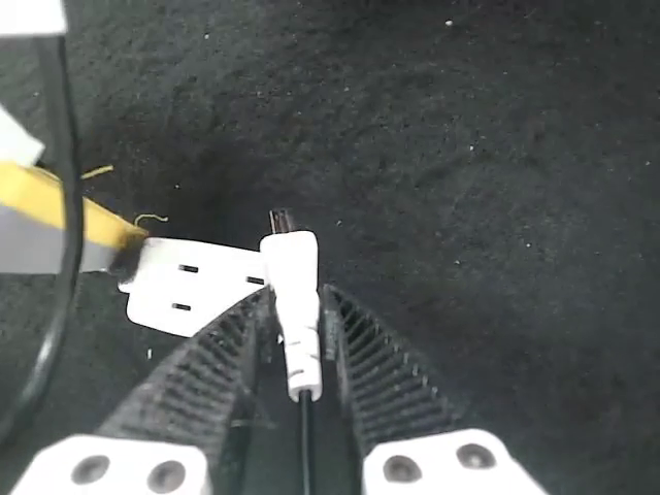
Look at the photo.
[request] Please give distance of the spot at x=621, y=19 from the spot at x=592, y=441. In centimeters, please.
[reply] Approx. 14.4 cm.
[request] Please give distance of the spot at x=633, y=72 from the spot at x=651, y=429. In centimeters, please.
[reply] Approx. 11.9 cm.
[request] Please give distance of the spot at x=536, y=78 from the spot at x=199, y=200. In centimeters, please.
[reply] Approx. 12.5 cm.
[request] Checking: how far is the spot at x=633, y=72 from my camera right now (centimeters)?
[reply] Approx. 16.2 cm.
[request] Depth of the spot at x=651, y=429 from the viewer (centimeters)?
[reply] Approx. 14.9 cm.
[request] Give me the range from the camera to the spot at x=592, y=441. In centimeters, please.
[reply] Approx. 14.9 cm.
